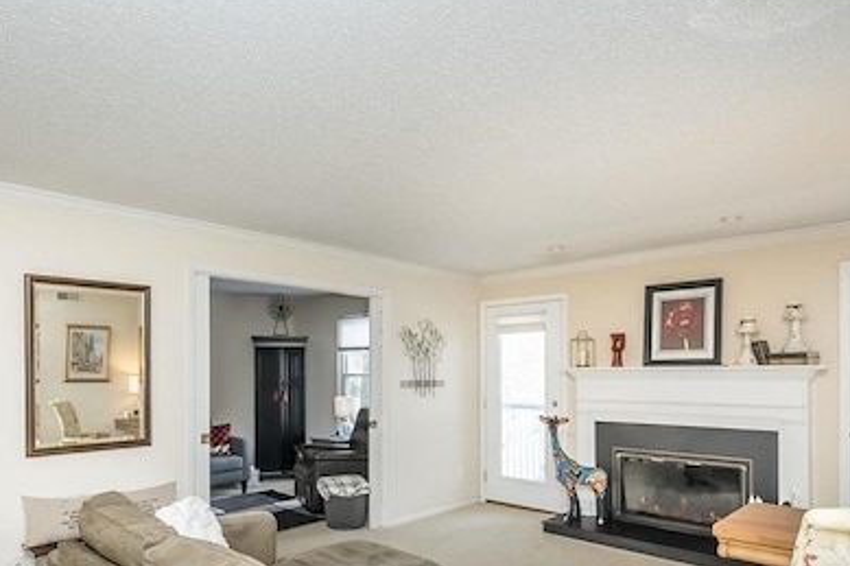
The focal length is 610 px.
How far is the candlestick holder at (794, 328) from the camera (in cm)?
437.1
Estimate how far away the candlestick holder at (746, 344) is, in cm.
457.0
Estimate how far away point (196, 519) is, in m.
2.46
